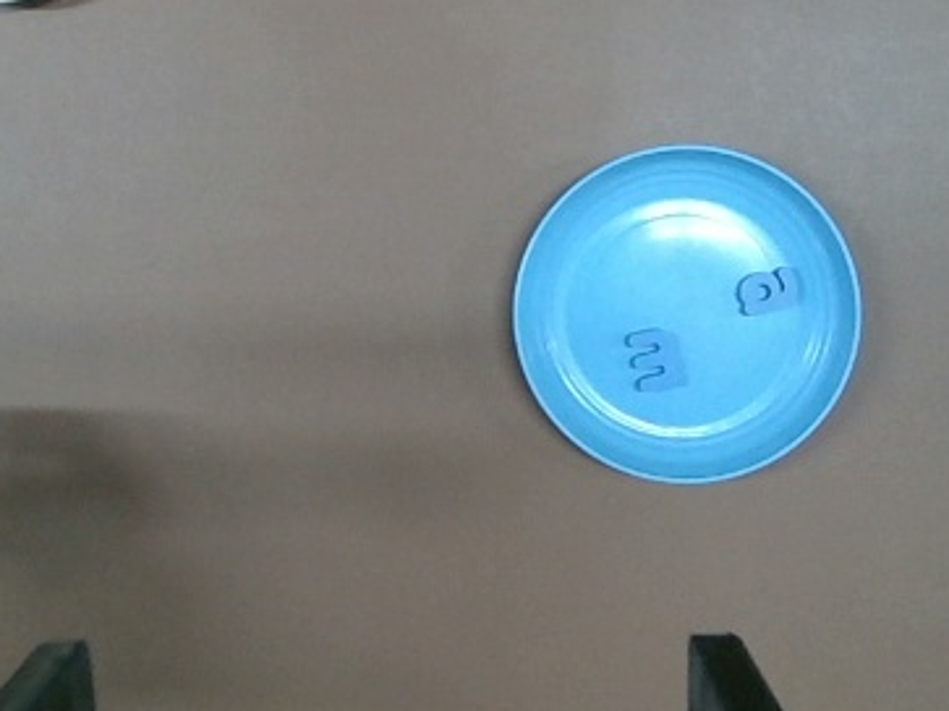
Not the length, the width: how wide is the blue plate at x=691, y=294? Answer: 7.7 in
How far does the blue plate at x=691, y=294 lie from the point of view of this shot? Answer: 23.7 in
